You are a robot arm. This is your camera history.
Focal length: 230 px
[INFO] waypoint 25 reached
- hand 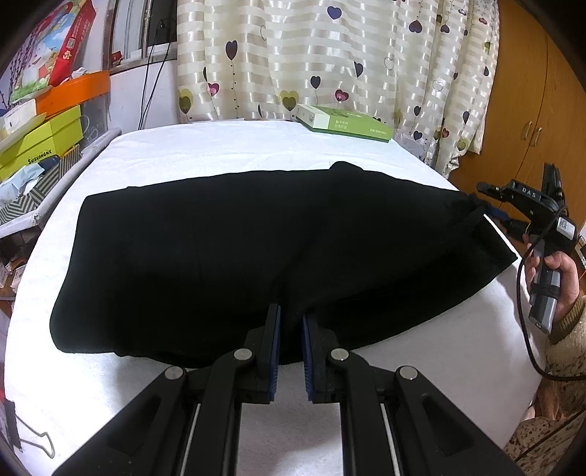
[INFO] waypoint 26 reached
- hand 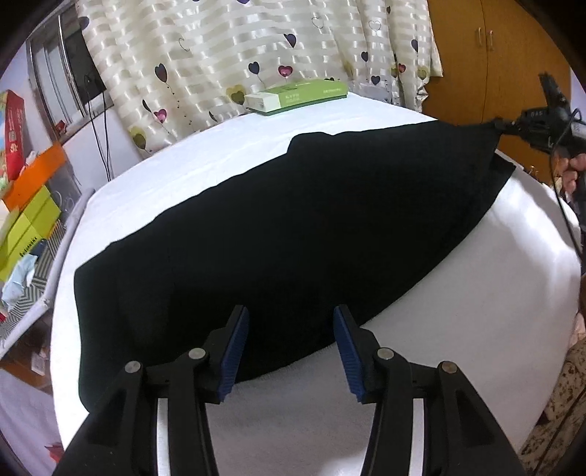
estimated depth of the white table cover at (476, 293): 12.0cm
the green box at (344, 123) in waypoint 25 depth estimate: 45.7cm
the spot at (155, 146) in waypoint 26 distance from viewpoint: 46.3cm
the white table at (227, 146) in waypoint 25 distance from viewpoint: 33.4cm
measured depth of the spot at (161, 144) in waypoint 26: 46.9cm
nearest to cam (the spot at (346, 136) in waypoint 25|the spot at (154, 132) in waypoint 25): The spot at (154, 132) in waypoint 25
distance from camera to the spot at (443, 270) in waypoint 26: 13.9cm
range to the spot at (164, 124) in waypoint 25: 55.0cm
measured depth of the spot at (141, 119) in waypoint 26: 39.0cm
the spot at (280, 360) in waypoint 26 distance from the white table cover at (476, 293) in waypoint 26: 14.5cm
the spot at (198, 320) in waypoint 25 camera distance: 11.6cm
